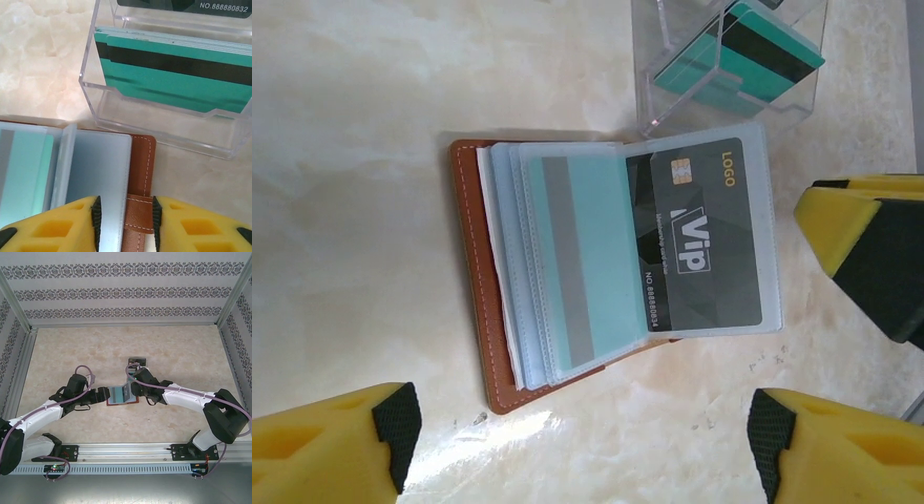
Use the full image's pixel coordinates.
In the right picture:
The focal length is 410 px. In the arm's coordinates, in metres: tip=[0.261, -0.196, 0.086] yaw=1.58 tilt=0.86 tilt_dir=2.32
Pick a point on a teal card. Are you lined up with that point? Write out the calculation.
Teal card: pixel (604, 252)
Going straight down, the gripper lands at: (451, 363)
Offset right in the picture ~ 0.062 m
Offset up in the picture ~ 0.042 m
Picture right, in the arm's axes = (cos(yaw), sin(yaw)) = (cos(1.58), sin(1.58)) = (-0.009, 1.000)
Picture up, in the arm's axes = (-sin(yaw), cos(yaw)) = (-1.000, -0.009)
Move = offset right * picture right + offset up * picture up = 0.062 * (-0.009, 1.000) + 0.042 * (-1.000, -0.009) = (-0.043, 0.062) m
Target = tip + move = (0.261, -0.196) + (-0.043, 0.062) = (0.218, -0.134) m
Length of the move = sqrt((-0.043)**2 + 0.062**2) = 0.075 m
Lined up (within 0.02 m)? 0.075 >= 0.02, so no
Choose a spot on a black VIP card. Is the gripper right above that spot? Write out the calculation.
Black VIP card: pixel (704, 242)
Going straight down, the gripper lands at: (451, 363)
Offset right in the picture ~ 0.102 m
Offset up in the picture ~ 0.048 m
Picture right, in the arm's axes = (cos(yaw), sin(yaw)) = (cos(1.58), sin(1.58)) = (-0.009, 1.000)
Picture up, in the arm's axes = (-sin(yaw), cos(yaw)) = (-1.000, -0.009)
Move = offset right * picture right + offset up * picture up = 0.102 * (-0.009, 1.000) + 0.048 * (-1.000, -0.009) = (-0.049, 0.102) m
Target = tip + move = (0.261, -0.196) + (-0.049, 0.102) = (0.212, -0.094) m
Length of the move = sqrt((-0.049)**2 + 0.102**2) = 0.113 m
Lined up (within 0.02 m)? 0.113 >= 0.02, so no
